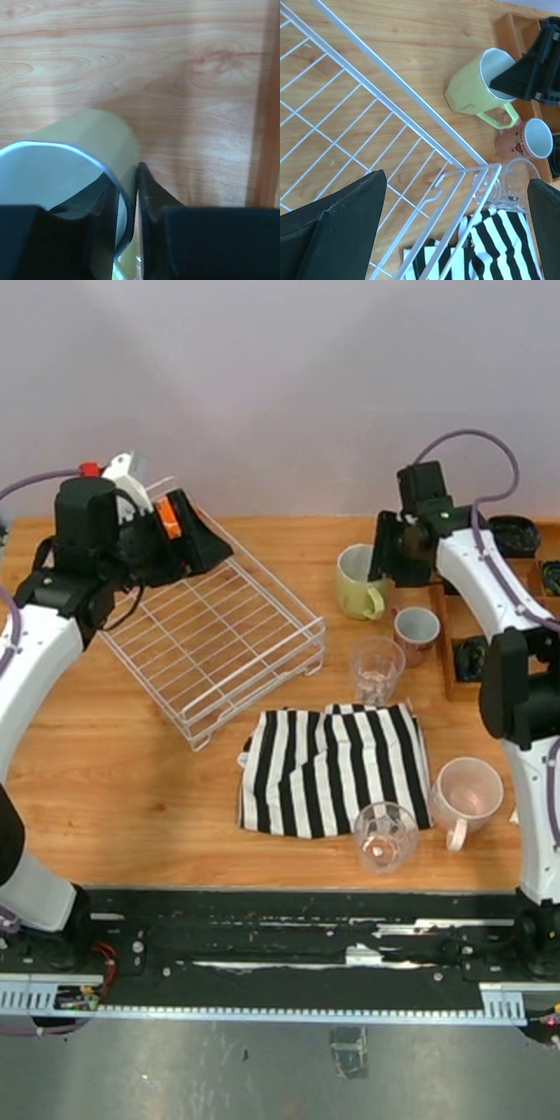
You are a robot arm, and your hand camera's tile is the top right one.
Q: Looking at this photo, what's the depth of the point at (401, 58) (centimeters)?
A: 46.1 centimeters or so.
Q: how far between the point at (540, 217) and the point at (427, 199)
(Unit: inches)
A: Looks like 11.2 inches.
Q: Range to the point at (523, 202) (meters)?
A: Maybe 0.463 meters.
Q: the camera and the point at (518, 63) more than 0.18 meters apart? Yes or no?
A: yes
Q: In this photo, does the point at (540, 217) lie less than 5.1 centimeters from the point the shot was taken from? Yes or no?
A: no
